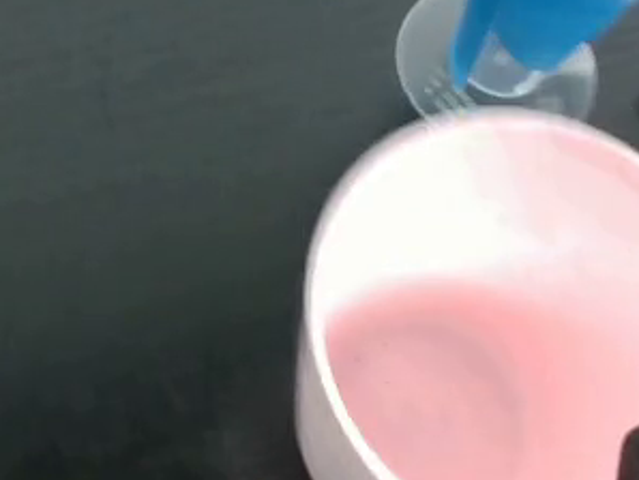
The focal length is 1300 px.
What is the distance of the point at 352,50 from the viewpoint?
34.2 centimetres

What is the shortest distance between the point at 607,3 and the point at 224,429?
12.5 centimetres

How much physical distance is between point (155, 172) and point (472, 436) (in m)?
0.10

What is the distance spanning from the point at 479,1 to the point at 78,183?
0.10 meters

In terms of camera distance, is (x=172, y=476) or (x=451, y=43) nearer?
(x=172, y=476)

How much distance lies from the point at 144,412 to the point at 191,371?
0.048 ft

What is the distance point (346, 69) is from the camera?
1.113 feet

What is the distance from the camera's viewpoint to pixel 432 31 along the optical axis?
346 millimetres

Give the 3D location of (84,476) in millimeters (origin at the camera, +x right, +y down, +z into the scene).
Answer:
(-52, 52, 287)

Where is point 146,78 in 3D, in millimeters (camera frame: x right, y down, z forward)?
(-44, -41, 329)

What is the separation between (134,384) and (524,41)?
118 millimetres

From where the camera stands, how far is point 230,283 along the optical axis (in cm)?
31.0

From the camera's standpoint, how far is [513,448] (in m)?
0.29

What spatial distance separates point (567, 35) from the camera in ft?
0.95

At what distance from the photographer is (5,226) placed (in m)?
0.31

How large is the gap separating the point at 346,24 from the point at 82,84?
72mm

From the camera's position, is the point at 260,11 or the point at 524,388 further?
the point at 260,11

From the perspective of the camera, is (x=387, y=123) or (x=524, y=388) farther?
(x=387, y=123)

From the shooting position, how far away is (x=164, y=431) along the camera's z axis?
294 mm

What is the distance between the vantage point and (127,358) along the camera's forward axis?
299 mm

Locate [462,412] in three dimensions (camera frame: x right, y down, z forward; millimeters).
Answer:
(32, 39, 297)
